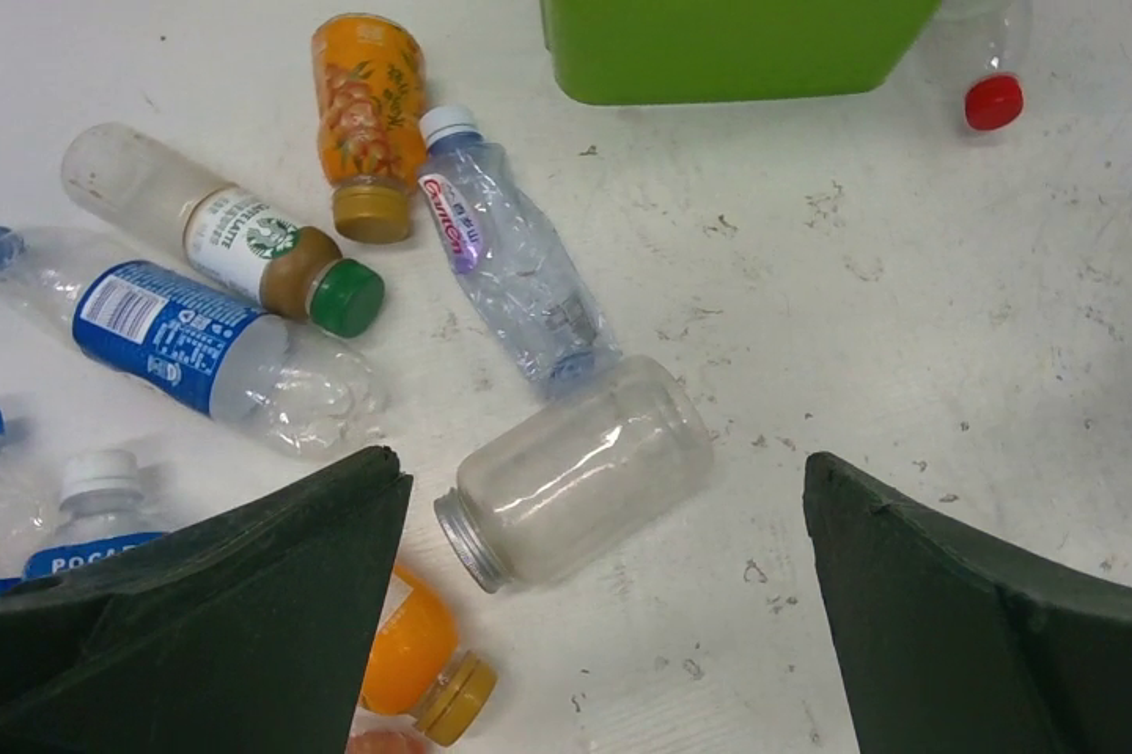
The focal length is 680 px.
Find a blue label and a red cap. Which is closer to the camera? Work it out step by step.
Blue label: at (158, 325), depth ≈ 32.4 cm
Red cap: at (996, 101), depth ≈ 40.8 cm
Comparison: 32.4 < 40.8
Answer: blue label
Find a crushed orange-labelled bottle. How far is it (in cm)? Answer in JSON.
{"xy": [430, 682], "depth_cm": 30.4}
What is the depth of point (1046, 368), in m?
0.411
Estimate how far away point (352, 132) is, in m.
0.356
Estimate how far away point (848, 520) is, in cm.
11.8
